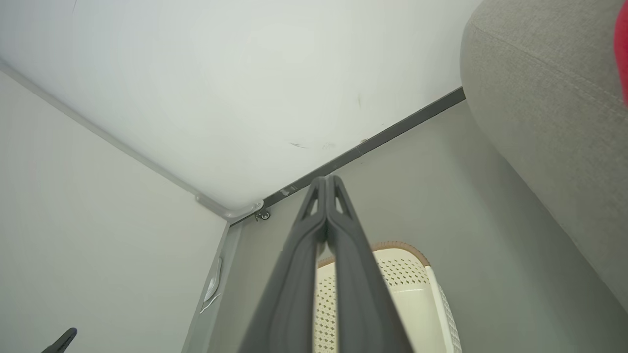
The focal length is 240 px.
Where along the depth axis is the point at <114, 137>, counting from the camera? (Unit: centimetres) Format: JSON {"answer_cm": 82}
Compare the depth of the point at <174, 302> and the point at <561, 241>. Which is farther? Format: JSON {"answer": "point at <174, 302>"}
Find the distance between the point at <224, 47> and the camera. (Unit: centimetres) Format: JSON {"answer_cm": 62}
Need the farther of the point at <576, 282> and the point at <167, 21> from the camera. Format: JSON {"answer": "point at <167, 21>"}
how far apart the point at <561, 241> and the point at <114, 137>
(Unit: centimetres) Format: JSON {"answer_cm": 121}
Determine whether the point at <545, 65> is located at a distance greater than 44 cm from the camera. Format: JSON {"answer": false}
